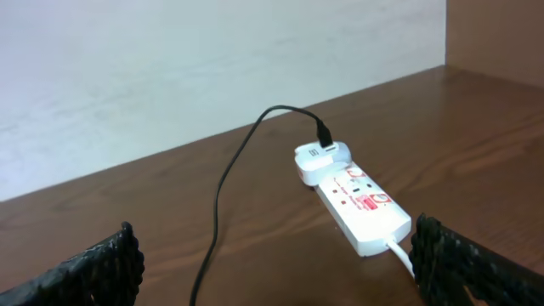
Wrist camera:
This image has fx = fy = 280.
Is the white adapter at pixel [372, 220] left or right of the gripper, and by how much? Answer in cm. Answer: right 10.5
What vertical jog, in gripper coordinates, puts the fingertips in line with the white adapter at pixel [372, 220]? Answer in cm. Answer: down 11.0
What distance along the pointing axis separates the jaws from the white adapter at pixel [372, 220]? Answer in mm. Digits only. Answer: 156
